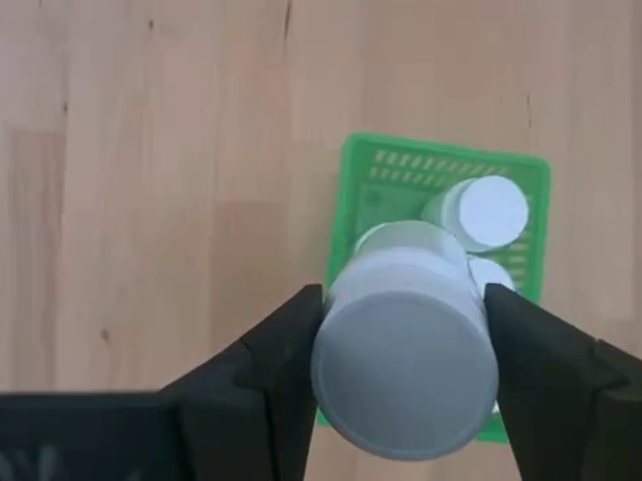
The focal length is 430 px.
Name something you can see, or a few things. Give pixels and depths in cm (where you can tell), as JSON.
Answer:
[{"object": "white pill bottle", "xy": [399, 360], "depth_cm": 7.9}, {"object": "green basket", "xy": [352, 229]}]

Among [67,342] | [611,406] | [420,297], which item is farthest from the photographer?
[67,342]

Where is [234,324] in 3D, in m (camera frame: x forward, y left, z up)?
(0.281, 0.055, -0.053)

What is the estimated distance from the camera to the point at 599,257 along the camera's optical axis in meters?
0.28

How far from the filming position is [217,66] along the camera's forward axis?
28.7 centimetres

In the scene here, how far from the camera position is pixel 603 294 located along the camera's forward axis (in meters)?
0.28

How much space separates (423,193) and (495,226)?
7.4 centimetres

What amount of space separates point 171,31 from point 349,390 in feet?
0.93

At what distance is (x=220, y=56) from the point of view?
287 millimetres

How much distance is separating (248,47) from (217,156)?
0.07 metres

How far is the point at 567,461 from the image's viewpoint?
0.06 metres

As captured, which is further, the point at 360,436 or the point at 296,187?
the point at 296,187

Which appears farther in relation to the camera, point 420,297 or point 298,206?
point 298,206

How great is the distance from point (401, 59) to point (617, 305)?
22.3cm

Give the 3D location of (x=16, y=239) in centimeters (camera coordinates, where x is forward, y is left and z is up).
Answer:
(28.3, 19.0, 0.0)

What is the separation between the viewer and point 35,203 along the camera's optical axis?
0.930 ft

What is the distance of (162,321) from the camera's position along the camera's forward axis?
11.07 inches

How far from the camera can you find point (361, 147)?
230mm
